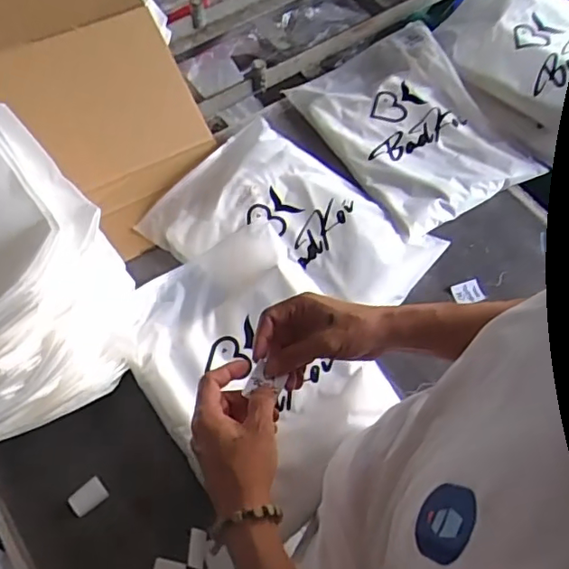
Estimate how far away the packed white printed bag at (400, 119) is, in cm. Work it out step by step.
Edges: (286, 94), (545, 171)
Real size ≈ 43.1 cm
Apparent size = √((545 − 286)² + (171 − 94)²) = 270 px
Focal length ≈ 580 px
Depth = focal length × real size ÷ apparent size = 580 × 43.1 ÷ 270 = 92.6 cm
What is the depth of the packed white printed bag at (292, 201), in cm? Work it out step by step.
Edges: (196, 166), (402, 302)
Real size ≈ 35.1 cm
Apparent size = √((402 − 196)² + (302 − 166)²) = 247 px
Depth = focal length × real size ÷ apparent size = 580 × 35.1 ÷ 247 = 82.4 cm
